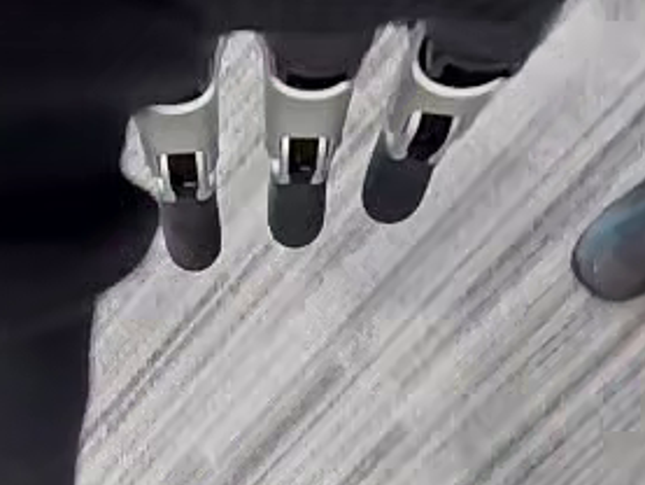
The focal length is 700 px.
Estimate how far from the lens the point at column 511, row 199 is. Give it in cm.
60.4 centimetres
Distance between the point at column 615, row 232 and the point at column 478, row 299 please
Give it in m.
0.107 metres
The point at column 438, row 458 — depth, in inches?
22.7 inches
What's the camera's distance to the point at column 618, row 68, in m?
0.607 metres
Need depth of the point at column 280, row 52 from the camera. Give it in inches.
5.0 inches
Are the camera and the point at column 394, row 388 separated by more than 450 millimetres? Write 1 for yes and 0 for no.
1
